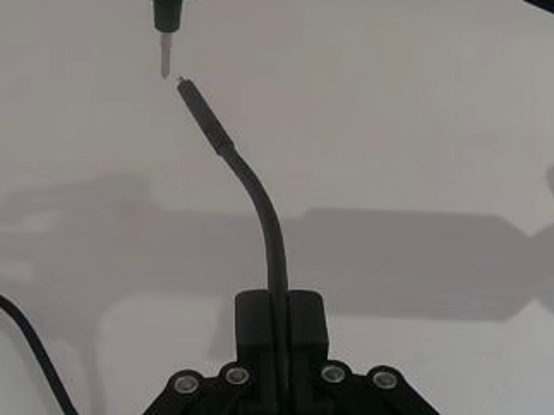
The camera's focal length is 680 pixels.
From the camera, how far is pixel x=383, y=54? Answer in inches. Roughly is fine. Estimated at 19 inches.
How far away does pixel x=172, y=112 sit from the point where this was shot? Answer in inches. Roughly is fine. I'd estimate 17 inches.
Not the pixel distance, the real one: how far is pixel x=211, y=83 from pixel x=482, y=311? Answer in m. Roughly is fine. They're about 0.23 meters apart.
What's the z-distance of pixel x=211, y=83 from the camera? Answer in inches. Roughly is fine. Maybe 18 inches.
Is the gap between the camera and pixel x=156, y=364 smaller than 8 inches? Nope
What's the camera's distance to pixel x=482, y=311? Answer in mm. About 318 millimeters.
